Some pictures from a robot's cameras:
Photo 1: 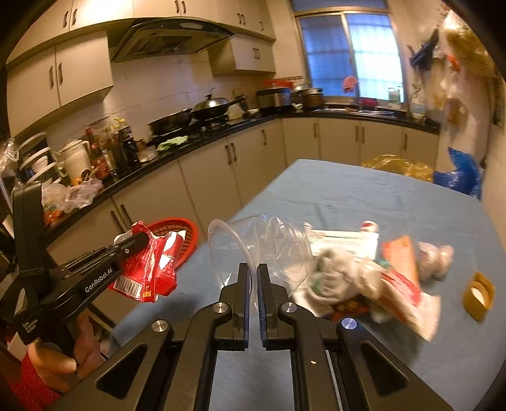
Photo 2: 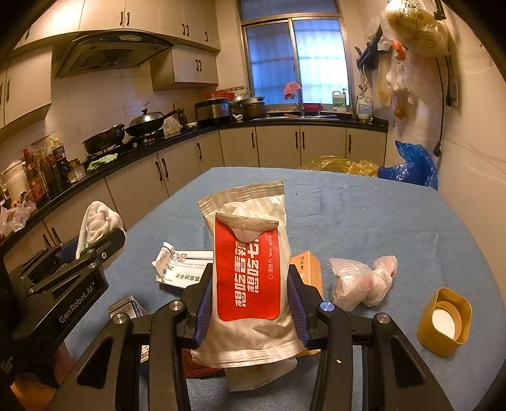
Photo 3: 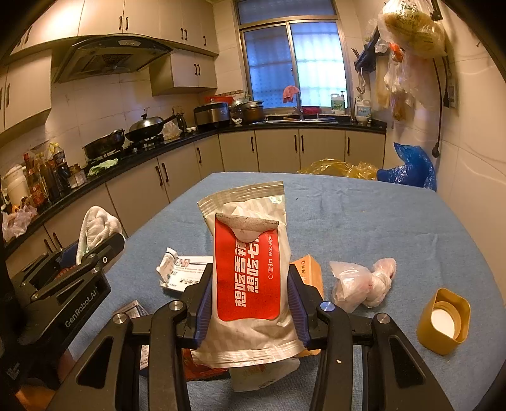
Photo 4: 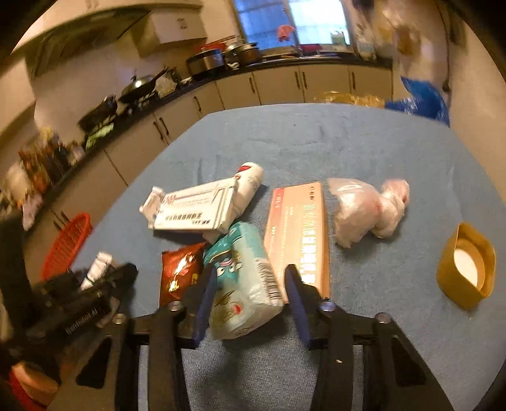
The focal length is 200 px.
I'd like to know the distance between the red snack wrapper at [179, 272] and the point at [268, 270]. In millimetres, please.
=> 71 mm
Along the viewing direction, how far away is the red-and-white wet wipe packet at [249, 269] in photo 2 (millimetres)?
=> 107 mm
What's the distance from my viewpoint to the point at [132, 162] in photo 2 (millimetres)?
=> 890 mm
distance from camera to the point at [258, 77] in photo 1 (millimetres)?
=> 1929 mm
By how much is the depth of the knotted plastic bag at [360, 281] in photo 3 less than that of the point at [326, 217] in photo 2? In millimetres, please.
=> 167 mm
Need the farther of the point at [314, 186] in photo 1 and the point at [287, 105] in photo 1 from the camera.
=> the point at [287, 105] in photo 1
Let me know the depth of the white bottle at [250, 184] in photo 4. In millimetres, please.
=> 197 mm
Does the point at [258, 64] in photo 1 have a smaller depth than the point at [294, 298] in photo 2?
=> nope
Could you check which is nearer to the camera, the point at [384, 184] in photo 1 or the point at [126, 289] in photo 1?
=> the point at [126, 289] in photo 1
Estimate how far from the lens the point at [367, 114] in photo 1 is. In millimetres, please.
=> 1186 mm
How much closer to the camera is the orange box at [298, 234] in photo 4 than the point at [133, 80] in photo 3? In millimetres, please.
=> 1009 mm
